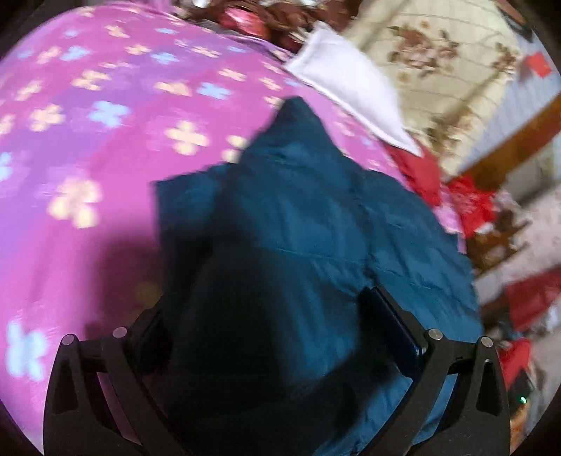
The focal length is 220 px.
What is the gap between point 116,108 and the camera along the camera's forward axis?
0.429ft

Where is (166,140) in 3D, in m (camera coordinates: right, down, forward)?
(-0.091, -0.073, 0.149)

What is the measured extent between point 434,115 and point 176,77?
1031 millimetres

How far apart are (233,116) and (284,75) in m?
0.244

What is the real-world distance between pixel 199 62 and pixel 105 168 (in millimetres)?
228

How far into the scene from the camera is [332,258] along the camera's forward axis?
10.8cm

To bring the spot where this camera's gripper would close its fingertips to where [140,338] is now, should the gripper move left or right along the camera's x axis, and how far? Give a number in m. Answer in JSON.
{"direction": "left", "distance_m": 0.051}

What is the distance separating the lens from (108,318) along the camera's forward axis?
8.2 centimetres

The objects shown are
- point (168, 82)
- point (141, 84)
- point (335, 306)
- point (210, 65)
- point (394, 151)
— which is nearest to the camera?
point (335, 306)

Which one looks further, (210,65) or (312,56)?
(312,56)

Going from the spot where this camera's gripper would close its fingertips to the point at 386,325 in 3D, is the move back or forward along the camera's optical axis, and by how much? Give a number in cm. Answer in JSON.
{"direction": "back", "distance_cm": 4.8}

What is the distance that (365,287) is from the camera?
105mm

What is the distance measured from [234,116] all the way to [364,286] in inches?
8.14

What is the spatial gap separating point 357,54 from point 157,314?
0.776m

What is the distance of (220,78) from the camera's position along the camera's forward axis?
23.1 centimetres

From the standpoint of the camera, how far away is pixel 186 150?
157mm

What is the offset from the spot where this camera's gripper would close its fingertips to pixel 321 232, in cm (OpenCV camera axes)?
(2.2, -3.3, -2.2)

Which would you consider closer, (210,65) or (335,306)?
(335,306)

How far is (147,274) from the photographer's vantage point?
10.6cm

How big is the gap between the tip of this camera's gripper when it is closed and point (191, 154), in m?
0.121

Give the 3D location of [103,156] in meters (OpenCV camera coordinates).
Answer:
(-0.128, -0.053, 0.113)

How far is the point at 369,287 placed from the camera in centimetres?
10.6

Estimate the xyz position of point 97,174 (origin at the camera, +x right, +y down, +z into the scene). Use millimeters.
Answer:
(-125, -38, 106)

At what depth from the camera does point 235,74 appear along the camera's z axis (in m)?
0.256

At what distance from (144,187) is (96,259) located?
5.9cm

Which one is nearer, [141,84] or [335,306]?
[335,306]

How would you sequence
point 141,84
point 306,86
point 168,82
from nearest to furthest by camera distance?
point 141,84 → point 168,82 → point 306,86
